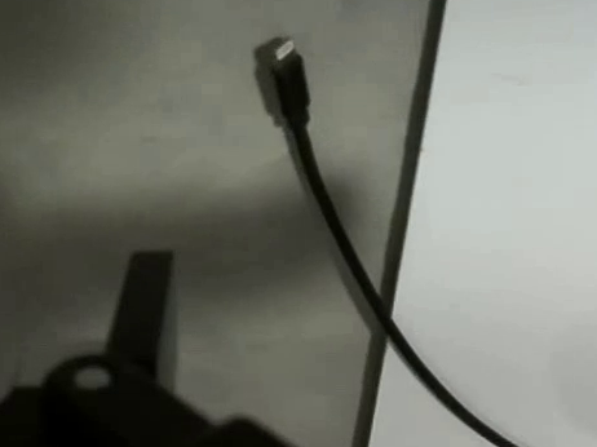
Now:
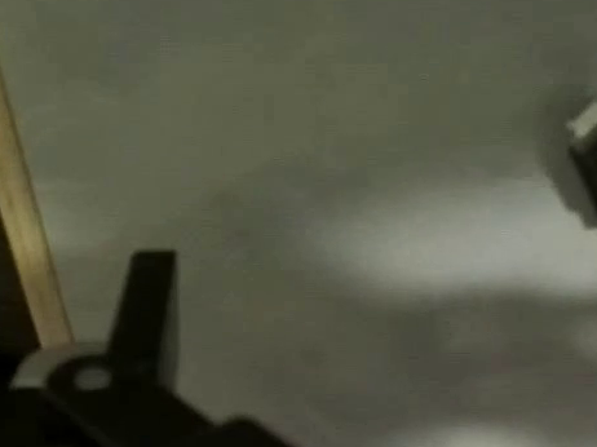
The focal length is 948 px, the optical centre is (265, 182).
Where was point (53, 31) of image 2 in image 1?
out of view
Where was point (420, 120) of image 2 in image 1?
[111, 113]
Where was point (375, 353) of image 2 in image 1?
[88, 269]
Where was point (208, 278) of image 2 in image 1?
out of view
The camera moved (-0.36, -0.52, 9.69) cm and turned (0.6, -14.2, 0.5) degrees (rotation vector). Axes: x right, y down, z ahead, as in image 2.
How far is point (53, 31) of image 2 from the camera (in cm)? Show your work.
Match in image 1: out of view, so can't triangulate
Estimated depth ≈ 16.0 cm
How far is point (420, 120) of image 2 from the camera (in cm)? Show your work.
Match in image 1: (111, 113)
Lens distortion: small
Without the rotation = (111, 113) rotated by (-0.6, 14.2, -0.5) degrees = (347, 124)
Disparity in x = 347 − 420 = -73 px
Pixels from centre = 347 − 265 = 82 px
Depth = (focal length × move right − pixels from centre × move ahead) ÷ disparity = (948 × (-0.36) − 82 × 9.69) ÷ (-73) = (-341.28 − 794.58) ÷ (-73) = -1135.86 ÷ (-73) = 15.6 cm
